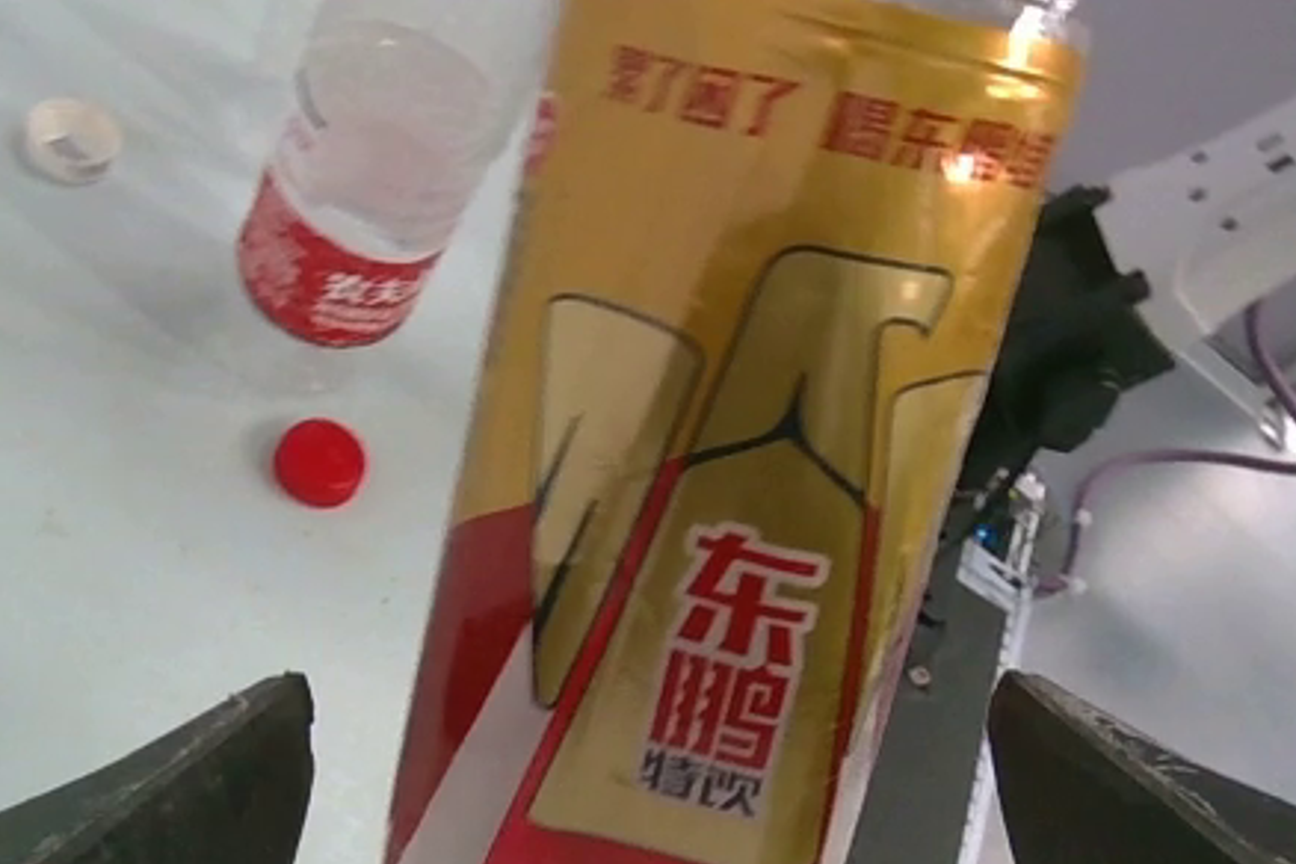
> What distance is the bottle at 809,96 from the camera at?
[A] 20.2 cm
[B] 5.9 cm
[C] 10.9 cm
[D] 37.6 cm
C
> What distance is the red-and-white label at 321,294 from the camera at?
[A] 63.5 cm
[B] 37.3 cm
B
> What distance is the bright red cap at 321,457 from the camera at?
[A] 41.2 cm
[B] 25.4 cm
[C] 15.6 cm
A
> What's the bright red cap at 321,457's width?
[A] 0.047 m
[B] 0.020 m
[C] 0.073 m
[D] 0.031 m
D
